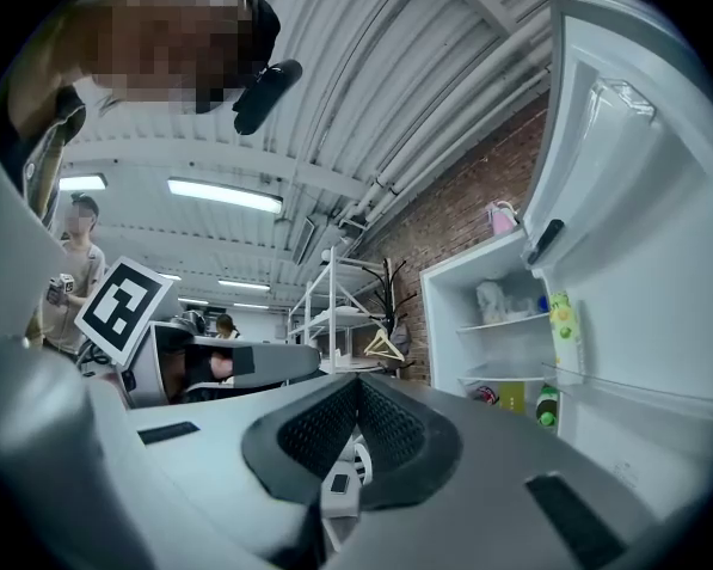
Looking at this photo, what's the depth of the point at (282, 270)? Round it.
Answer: 403 cm
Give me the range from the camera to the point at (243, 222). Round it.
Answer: 257 cm
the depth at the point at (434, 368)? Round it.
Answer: 64 cm
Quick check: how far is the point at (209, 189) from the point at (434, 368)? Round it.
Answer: 213 cm
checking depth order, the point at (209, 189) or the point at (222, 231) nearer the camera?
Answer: The point at (209, 189)
